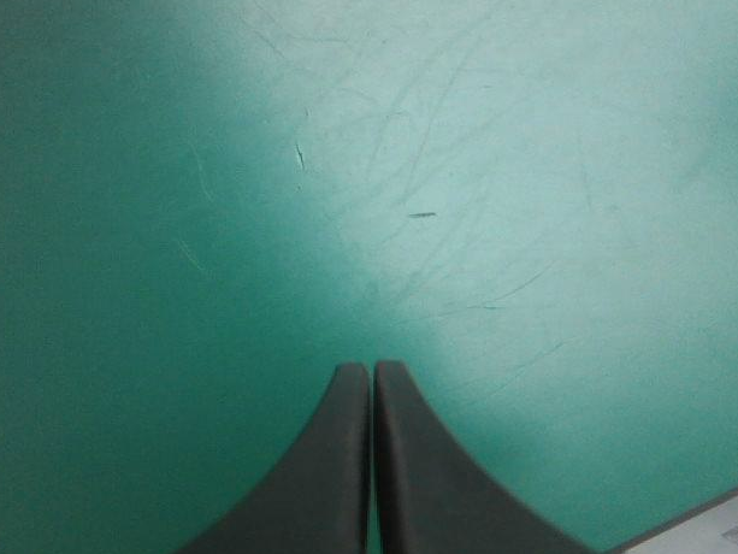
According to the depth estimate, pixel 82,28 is 230mm from the camera.
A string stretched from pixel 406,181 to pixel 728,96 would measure 120mm.
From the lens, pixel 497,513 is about 69mm away.
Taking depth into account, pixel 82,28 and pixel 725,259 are 254mm apart.
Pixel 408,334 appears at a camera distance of 213mm.
